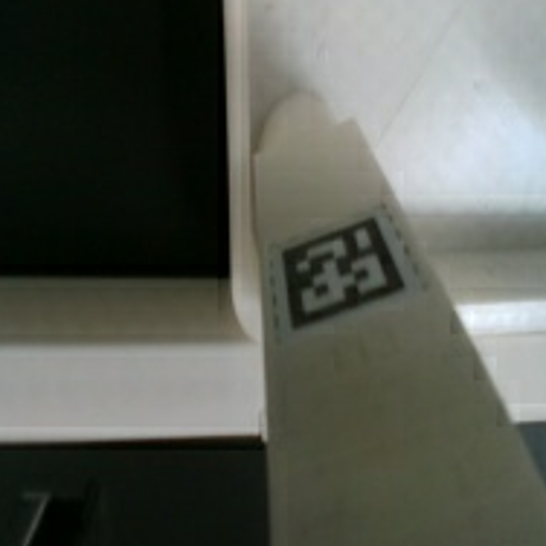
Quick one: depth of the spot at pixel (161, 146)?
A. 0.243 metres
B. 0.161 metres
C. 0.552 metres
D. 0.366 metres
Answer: B. 0.161 metres
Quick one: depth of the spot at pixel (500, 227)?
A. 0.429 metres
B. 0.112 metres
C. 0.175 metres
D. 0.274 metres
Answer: C. 0.175 metres
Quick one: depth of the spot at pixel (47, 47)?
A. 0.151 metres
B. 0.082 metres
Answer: A. 0.151 metres
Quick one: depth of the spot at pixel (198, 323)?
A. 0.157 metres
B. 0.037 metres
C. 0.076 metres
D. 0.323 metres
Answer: A. 0.157 metres
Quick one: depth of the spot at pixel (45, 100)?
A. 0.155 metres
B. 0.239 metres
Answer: A. 0.155 metres
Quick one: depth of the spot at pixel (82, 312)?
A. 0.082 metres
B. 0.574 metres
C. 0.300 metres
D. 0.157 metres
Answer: D. 0.157 metres
